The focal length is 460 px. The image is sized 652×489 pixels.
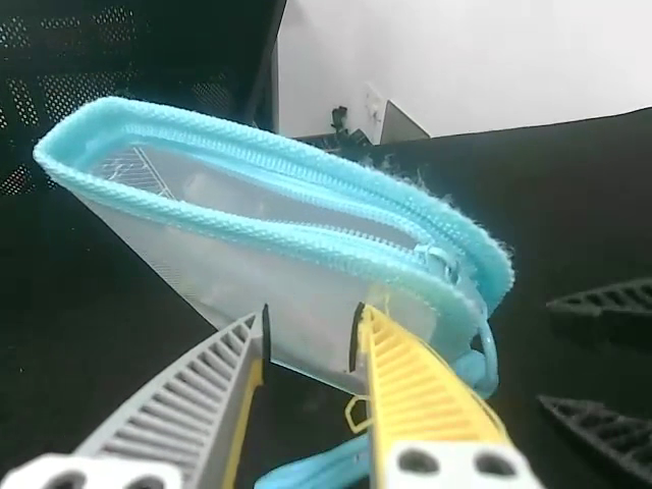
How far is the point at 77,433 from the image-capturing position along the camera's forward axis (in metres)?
0.28

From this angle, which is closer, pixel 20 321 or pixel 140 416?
pixel 140 416

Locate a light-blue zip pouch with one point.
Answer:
[255, 264]

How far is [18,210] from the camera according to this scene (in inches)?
18.21

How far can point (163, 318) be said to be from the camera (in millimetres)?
354

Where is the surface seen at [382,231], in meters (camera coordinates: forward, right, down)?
(0.132, 0.019, -0.002)

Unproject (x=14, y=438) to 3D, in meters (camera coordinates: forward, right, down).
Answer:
(0.277, -0.180, 0.120)

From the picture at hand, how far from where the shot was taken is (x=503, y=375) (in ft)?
1.02

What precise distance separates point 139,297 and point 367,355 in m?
0.30

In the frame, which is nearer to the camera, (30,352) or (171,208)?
(171,208)

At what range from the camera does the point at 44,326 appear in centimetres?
34.7

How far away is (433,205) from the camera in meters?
0.13

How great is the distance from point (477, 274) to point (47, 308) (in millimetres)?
345

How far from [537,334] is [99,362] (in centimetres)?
31.1

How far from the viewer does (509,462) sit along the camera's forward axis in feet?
0.26

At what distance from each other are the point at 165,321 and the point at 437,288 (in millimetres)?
275

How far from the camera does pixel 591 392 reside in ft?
0.99

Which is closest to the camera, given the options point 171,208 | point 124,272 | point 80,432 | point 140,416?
point 140,416
